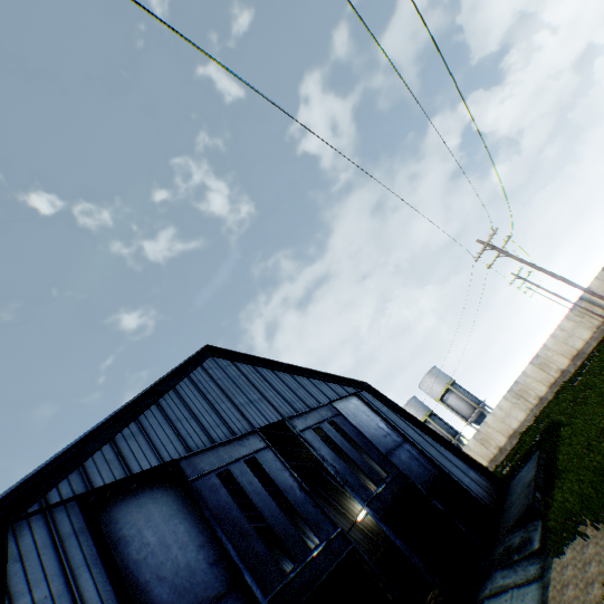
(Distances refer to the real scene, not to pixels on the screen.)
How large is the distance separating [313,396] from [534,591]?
43.1 ft

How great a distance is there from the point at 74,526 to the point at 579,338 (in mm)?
45251

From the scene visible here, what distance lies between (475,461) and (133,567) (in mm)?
22707

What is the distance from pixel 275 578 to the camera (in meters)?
11.8

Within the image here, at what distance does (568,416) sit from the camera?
24752mm

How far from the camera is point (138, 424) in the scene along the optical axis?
14527 millimetres

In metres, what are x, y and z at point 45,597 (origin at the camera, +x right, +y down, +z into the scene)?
(-6.19, 7.10, 8.77)

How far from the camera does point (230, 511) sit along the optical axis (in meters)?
13.0

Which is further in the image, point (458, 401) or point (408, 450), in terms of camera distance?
point (458, 401)

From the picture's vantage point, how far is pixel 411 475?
20841 mm

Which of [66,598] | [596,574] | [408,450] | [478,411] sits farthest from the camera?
[478,411]

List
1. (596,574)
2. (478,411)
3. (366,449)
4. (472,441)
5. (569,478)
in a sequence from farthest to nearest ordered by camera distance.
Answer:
1. (478,411)
2. (472,441)
3. (366,449)
4. (569,478)
5. (596,574)

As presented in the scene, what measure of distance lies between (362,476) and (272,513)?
1715cm

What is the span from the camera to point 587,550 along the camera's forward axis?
1148 cm

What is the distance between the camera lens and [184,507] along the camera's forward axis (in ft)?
42.8

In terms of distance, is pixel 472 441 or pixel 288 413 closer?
pixel 288 413

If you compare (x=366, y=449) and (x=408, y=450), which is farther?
(x=408, y=450)

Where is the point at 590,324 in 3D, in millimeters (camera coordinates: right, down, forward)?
(29654, 2271, 37934)

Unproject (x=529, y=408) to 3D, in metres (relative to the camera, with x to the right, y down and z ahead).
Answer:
(24.99, 11.64, 40.73)

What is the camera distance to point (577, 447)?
17774mm

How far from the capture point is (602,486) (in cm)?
1254

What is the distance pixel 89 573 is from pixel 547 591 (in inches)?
542

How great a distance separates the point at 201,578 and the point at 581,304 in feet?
141
